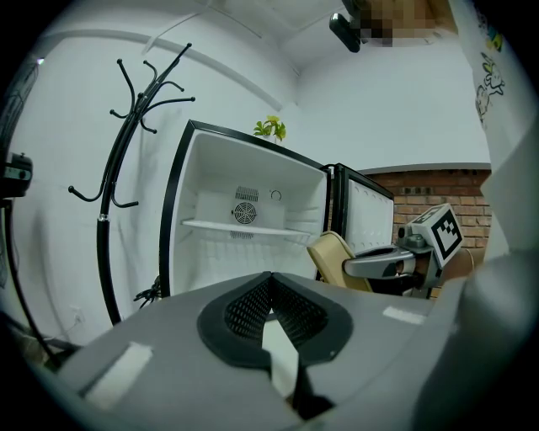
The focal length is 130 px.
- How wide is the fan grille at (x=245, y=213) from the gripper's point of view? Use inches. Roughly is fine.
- About 3 in
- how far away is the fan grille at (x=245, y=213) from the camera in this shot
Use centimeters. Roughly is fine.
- About 46 cm
